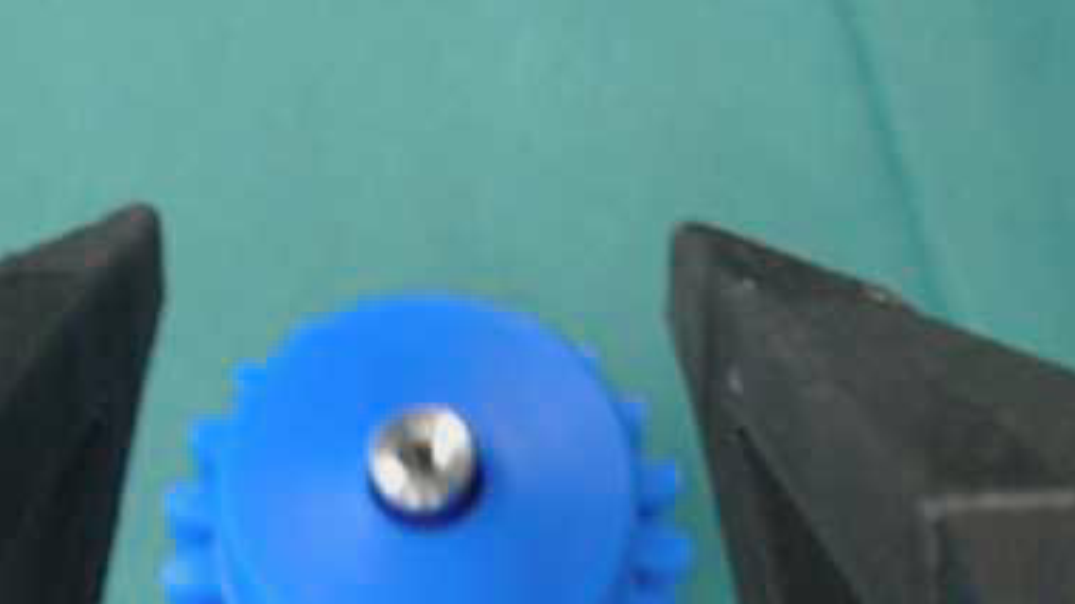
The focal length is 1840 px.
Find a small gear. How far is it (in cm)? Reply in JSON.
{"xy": [424, 554], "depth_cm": 20.8}
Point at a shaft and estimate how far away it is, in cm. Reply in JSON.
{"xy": [424, 460], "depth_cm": 21.0}
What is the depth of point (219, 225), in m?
0.282
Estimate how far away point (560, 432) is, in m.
0.216
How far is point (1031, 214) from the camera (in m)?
0.285
